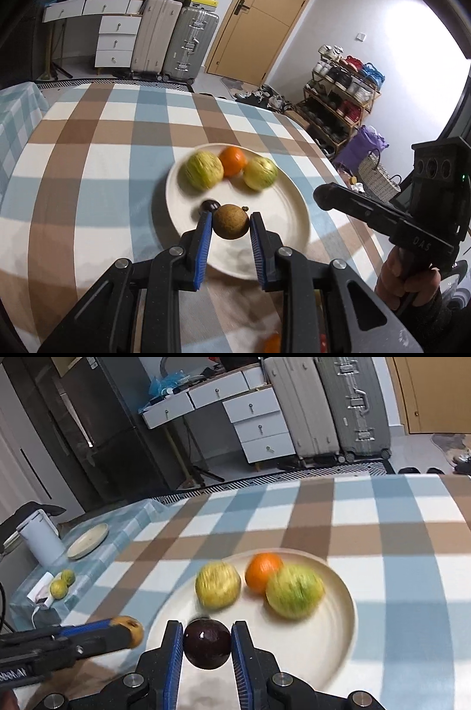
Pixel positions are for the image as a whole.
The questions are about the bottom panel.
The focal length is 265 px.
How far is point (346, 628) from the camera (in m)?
0.189
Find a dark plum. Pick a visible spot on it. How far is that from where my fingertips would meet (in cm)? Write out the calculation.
Where the fingertips would meet: at (207, 638), depth ≈ 12.9 cm
Dark plum: at (207, 643), depth ≈ 11.8 cm
Ahead = object depth − fingertip depth = 11.8 − 12.9 = -1.1 cm
Right of the fingertips ≈ 0.0 cm
Down from the fingertips ≈ -0.1 cm
Straight-line distance = √(ahead² + right² + down²) = √((-1.1)² + 0.0² + (-0.1)²) = 1.1 cm
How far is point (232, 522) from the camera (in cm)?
43.0
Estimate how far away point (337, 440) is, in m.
1.356
